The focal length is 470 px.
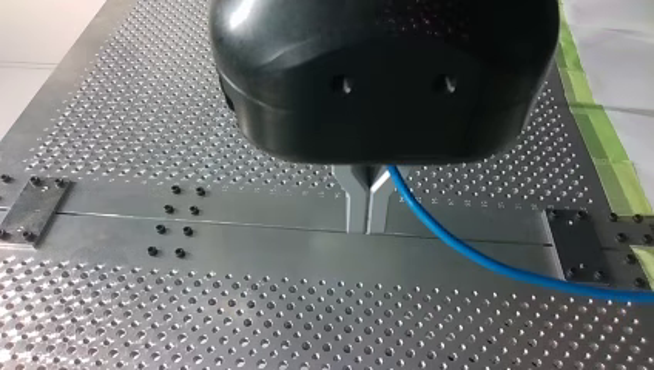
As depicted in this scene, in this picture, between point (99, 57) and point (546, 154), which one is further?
point (99, 57)

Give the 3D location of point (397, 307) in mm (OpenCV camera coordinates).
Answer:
(67, 111, 483)

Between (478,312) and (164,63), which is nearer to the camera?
(478,312)

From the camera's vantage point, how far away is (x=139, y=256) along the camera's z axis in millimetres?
512

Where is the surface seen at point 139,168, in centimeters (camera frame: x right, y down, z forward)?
(-24.4, -3.9, 59.6)

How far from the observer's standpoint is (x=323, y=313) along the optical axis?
18.60 inches

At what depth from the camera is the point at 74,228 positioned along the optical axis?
0.534 meters

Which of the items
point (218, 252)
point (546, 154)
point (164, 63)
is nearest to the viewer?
point (218, 252)

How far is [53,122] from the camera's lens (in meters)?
0.648

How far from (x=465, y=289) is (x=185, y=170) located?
366mm

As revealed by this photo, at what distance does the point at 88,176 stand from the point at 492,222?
0.497 meters

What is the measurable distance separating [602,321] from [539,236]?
4.34 inches

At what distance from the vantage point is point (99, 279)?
19.44 inches

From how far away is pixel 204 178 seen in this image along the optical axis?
0.591m

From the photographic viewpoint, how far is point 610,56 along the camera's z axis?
0.795 metres

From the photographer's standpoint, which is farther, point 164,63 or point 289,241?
point 164,63

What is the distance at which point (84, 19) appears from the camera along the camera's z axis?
0.845 m

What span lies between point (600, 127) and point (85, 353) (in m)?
0.699

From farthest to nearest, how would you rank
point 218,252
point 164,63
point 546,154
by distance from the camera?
point 164,63 → point 546,154 → point 218,252

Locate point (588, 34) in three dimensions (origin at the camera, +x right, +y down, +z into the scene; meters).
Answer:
(0.455, -0.293, 0.835)

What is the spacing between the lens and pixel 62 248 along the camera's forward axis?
516 millimetres

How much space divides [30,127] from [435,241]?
56.1cm

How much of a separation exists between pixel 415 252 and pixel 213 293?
22.3 cm
